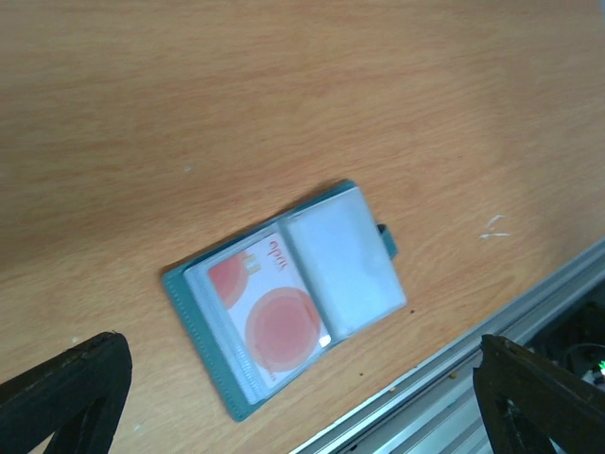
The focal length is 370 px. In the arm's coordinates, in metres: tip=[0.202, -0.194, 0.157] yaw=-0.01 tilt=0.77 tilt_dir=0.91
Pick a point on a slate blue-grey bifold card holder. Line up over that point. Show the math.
Slate blue-grey bifold card holder: at (346, 270)
Spot straight below the gripper: (182, 309)
Offset right in the picture ≈ 0.109 m
Offset up in the picture ≈ 0.024 m
Picture right, in the arm's axes = (cos(yaw), sin(yaw)) = (cos(-0.01), sin(-0.01)) = (1.000, -0.010)
Picture up, in the arm's axes = (-sin(yaw), cos(yaw)) = (0.010, 1.000)
Move = offset right * picture right + offset up * picture up = 0.109 * (1.000, -0.010) + 0.024 * (0.010, 1.000) = (0.109, 0.023) m
Goal = tip + move = (0.202, -0.194) + (0.109, 0.023) = (0.311, -0.171) m
Length of the move = sqrt(0.109^2 + 0.023^2) = 0.111 m
Lined up already (within 0.02 m)? 0.111 >= 0.02, so no
